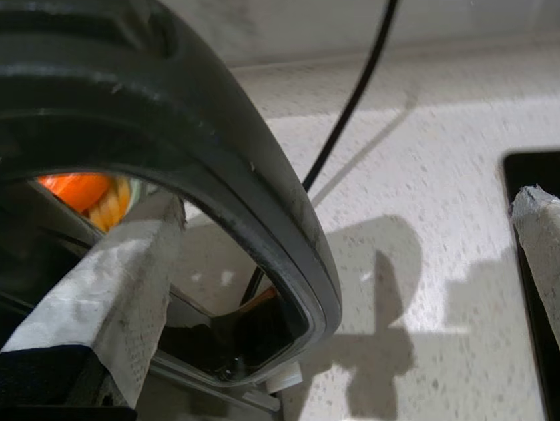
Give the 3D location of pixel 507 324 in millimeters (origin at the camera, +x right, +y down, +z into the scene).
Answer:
(134, 67, 244)

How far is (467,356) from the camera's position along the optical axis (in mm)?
241

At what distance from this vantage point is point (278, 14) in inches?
12.36

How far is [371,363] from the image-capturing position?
0.25 m

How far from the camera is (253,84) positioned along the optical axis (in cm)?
36.4

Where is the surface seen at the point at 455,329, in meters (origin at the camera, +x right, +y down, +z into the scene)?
(0.105, 0.071, 0.250)

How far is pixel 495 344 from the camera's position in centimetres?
24.0

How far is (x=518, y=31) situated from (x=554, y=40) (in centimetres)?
2.7

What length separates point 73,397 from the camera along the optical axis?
0.226ft

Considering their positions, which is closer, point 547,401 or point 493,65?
point 547,401

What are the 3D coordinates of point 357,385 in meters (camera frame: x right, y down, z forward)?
(0.046, 0.103, 0.248)

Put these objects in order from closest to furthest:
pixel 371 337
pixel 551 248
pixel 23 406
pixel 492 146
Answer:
pixel 23 406 < pixel 551 248 < pixel 371 337 < pixel 492 146

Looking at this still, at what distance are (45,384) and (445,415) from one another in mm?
221

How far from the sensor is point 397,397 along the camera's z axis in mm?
239

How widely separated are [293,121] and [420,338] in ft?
0.67

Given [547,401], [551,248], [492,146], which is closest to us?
[551,248]

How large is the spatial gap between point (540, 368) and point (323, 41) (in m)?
0.26

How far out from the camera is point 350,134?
1.137 feet

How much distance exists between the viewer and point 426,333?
25.4 cm

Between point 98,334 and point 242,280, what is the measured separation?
226 millimetres

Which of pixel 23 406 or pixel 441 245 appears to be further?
pixel 441 245

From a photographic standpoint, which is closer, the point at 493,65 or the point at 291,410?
the point at 291,410

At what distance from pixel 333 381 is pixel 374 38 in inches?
9.53
